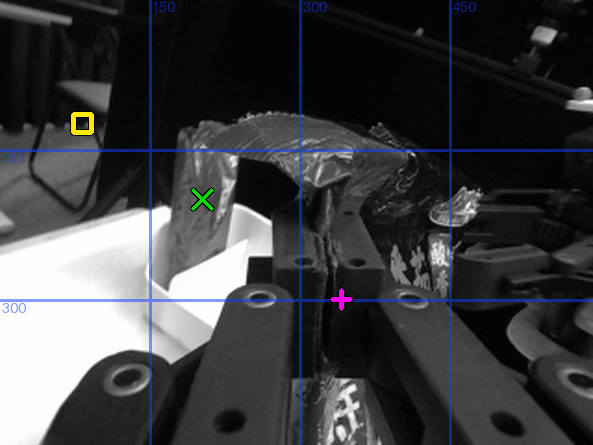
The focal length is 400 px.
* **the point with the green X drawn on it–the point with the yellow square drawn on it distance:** 241.7 cm
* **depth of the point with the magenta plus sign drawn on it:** 7.9 cm
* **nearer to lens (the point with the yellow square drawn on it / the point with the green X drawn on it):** the point with the green X drawn on it
